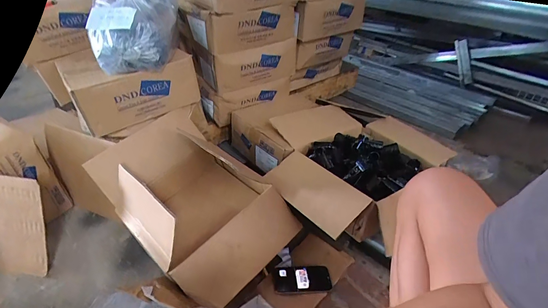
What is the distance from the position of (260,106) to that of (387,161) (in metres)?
0.514

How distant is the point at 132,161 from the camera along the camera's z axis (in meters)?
0.883

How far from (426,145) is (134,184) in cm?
108.5

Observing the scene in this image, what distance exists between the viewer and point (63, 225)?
3.071ft

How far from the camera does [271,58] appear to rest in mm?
1082

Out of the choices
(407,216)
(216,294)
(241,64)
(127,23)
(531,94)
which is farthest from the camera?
(531,94)

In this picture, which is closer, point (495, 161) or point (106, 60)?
point (106, 60)

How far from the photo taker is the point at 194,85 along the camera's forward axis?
945 millimetres

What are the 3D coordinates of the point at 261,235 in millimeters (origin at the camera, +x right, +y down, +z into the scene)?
(-30, 198, 740)

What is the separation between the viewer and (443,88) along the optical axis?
186.0cm

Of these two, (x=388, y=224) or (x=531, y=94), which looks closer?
(x=388, y=224)

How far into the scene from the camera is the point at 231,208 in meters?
0.888

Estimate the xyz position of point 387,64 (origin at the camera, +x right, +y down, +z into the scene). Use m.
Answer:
(0.766, -0.601, 2.044)

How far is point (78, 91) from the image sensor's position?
2.439 ft

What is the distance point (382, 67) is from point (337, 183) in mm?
1559

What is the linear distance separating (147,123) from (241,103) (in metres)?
0.330

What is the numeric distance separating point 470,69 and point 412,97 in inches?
12.85

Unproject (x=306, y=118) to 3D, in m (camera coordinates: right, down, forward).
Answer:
(0.112, -0.122, 1.051)

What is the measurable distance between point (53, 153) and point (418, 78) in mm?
1896

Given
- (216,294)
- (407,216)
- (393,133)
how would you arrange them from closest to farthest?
(407,216), (216,294), (393,133)

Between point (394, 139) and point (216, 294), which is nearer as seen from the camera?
point (216, 294)

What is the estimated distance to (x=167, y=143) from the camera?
94.1cm

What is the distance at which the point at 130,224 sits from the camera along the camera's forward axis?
0.755m
